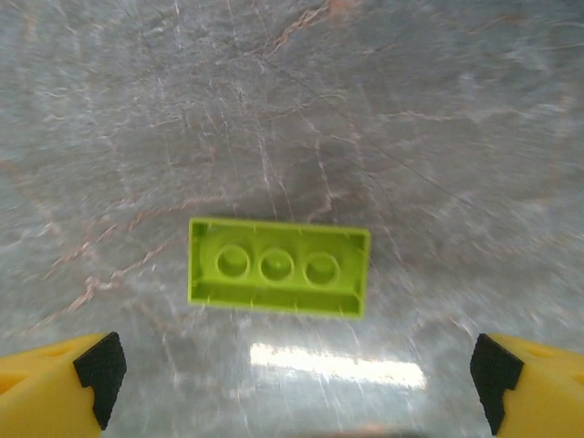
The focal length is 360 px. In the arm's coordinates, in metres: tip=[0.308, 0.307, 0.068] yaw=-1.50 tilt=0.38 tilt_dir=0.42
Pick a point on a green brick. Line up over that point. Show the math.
Green brick: pixel (293, 268)
Where the gripper would land: (310, 303)
Error right in the picture ≈ -0.006 m
Error up in the picture ≈ 0.012 m
Picture right, in the arm's axes = (cos(yaw), sin(yaw)) = (cos(-1.50), sin(-1.50)) = (0.071, -0.997)
Picture up, in the arm's axes = (-sin(yaw), cos(yaw)) = (0.997, 0.071)
Move = error right × picture right + error up × picture up = -0.006 × (0.071, -0.997) + 0.012 × (0.997, 0.071) = (0.012, 0.007) m
New position = tip + move = (0.308, 0.307) + (0.012, 0.007) = (0.320, 0.314) m
Length of the move = √(0.012² + 0.007²) = 0.014 m
Lined up already (within 0.02 m)? 0.014 < 0.02, so yes
